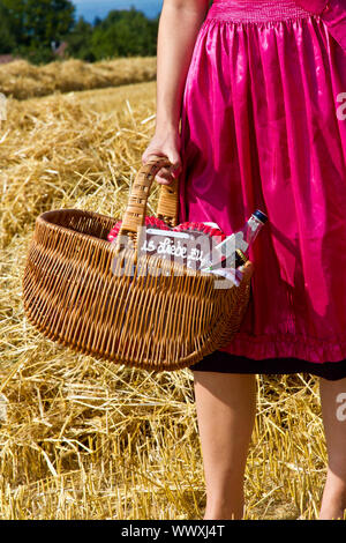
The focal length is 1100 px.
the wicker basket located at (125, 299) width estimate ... 0.40 meters.
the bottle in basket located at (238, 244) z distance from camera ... 2.05 meters.
